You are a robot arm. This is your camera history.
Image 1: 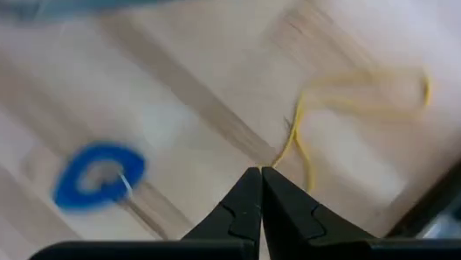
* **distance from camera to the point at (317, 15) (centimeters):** 19
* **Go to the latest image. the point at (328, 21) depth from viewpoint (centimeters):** 19
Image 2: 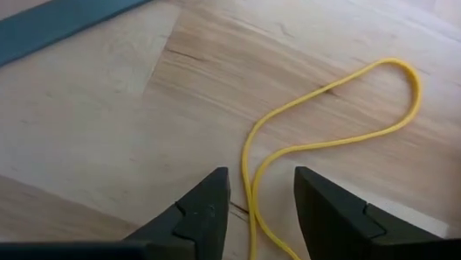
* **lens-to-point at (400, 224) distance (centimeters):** 6
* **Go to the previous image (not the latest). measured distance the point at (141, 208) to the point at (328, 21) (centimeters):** 19
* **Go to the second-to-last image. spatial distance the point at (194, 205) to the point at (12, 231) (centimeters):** 13
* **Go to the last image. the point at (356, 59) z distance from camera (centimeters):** 13
